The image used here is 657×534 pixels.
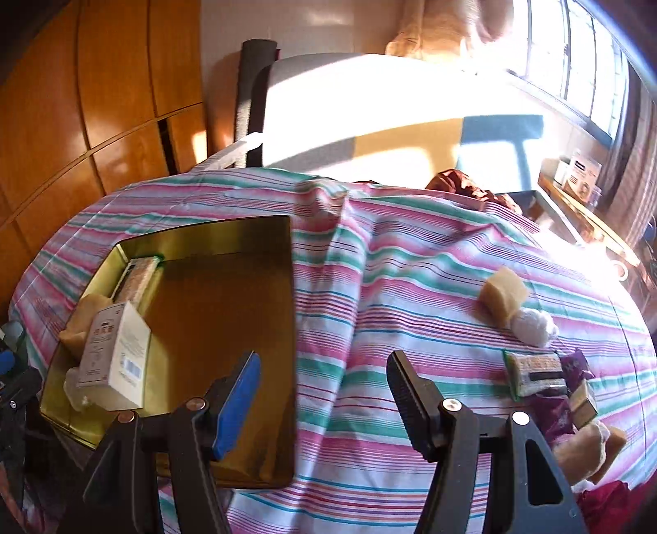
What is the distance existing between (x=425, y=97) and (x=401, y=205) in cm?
63.0

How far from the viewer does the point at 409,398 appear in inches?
3.27

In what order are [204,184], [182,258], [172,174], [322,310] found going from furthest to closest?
1. [172,174]
2. [204,184]
3. [182,258]
4. [322,310]

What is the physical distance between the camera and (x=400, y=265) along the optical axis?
309mm

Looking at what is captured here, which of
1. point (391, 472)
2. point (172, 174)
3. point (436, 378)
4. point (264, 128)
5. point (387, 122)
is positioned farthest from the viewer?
point (172, 174)

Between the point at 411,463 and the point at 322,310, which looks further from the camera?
the point at 322,310

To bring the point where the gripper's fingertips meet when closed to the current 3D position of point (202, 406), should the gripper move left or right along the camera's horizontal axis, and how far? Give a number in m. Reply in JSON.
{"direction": "left", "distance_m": 0.042}

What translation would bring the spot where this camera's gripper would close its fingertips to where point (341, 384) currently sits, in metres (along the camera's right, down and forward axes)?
(0.016, 0.051, 0.084)

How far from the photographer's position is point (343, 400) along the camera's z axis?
0.202 metres

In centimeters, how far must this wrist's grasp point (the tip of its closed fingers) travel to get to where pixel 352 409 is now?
9.4

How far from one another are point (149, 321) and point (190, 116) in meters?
1.231

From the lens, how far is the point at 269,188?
0.460 metres

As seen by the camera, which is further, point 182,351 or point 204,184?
point 204,184

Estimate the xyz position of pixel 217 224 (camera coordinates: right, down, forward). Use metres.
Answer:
(-0.135, -0.079, 0.294)

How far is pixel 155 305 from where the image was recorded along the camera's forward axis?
266 millimetres

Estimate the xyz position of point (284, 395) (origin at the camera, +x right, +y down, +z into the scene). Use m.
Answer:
(-0.033, 0.093, 0.202)

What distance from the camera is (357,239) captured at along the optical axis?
326mm

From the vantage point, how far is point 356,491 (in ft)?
0.465

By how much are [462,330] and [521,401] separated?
0.110 m

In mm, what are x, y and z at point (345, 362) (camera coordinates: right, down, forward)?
(21, 69, 223)

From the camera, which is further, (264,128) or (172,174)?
(172,174)

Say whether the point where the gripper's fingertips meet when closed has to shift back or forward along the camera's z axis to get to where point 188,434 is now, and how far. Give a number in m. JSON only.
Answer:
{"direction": "back", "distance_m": 0.071}

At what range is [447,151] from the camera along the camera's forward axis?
73.2 cm

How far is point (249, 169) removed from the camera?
47.5cm

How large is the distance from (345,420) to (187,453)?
0.526 feet

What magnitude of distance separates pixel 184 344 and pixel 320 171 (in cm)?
86.2

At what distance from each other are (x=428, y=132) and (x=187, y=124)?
3.610 feet
